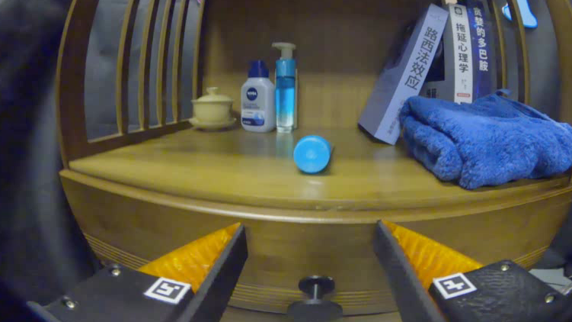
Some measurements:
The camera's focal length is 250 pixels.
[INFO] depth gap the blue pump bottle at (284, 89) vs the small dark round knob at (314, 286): 0.264 meters.
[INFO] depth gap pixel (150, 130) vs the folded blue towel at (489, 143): 0.217 meters.
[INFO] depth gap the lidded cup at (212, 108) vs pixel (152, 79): 0.065 meters.
